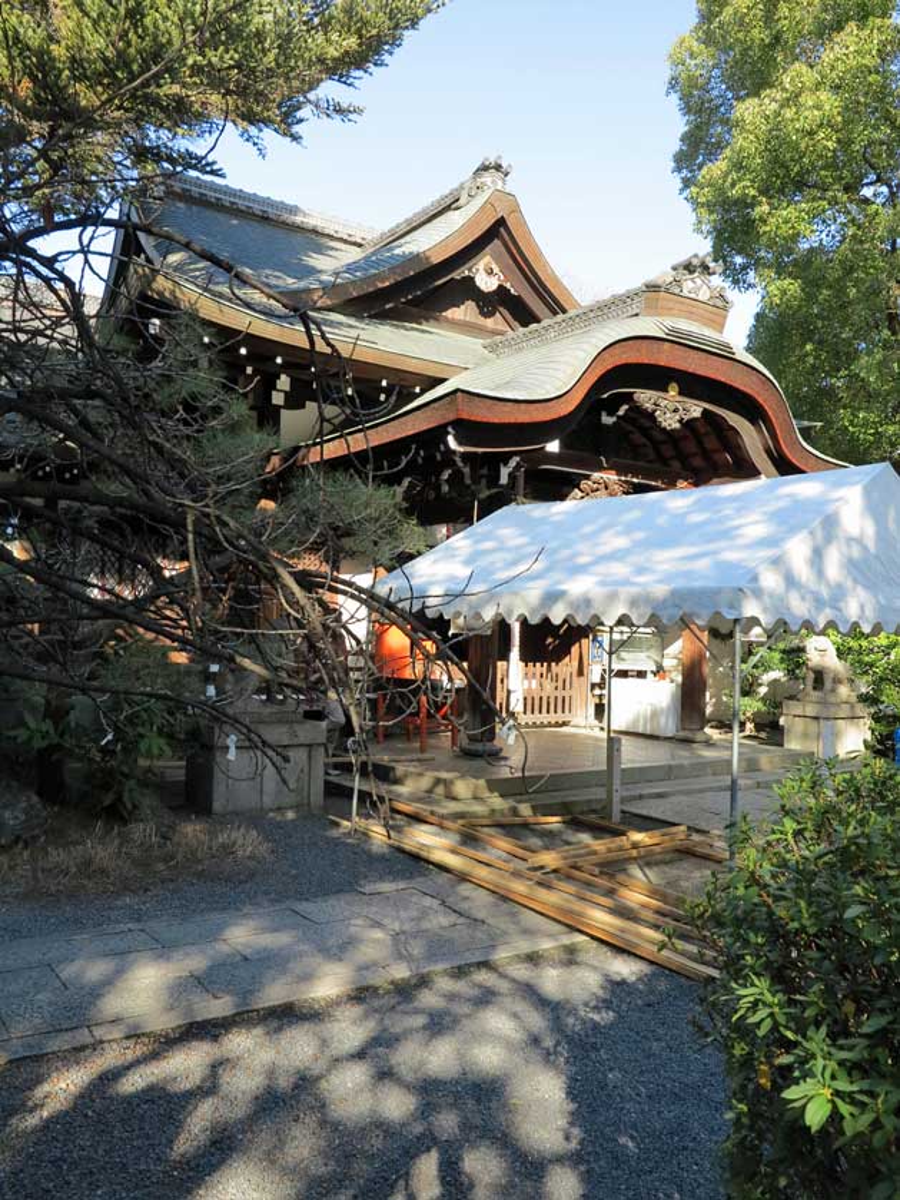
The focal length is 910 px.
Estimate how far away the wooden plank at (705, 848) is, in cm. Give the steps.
Endpoints: (683, 843), (728, 855)
Real size ≈ 36.9 cm
Apparent size = √((728 − 683)² + (855 − 843)²) = 47 px
Distance = focal length × real size / apparent size = 910 × 36.9 / 47 = 714.4 cm
